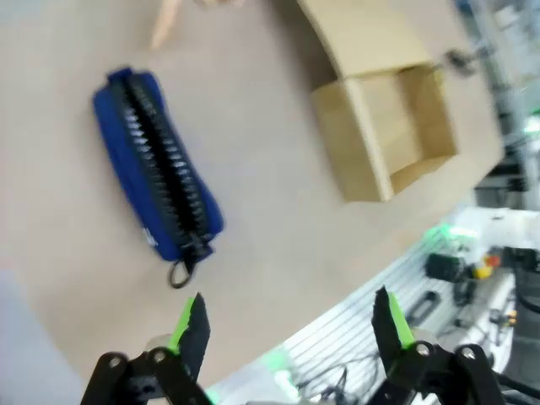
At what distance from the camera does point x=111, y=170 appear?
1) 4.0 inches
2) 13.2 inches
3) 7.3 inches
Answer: 2) 13.2 inches
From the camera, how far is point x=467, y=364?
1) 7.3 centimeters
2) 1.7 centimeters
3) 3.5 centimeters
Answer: 1) 7.3 centimeters
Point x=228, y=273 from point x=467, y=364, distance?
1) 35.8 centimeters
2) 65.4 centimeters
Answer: 1) 35.8 centimeters
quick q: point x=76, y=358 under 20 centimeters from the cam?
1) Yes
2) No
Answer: 2) No
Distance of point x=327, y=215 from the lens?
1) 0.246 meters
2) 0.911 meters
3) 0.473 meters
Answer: 3) 0.473 meters
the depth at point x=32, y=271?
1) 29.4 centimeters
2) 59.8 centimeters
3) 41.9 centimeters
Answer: 1) 29.4 centimeters
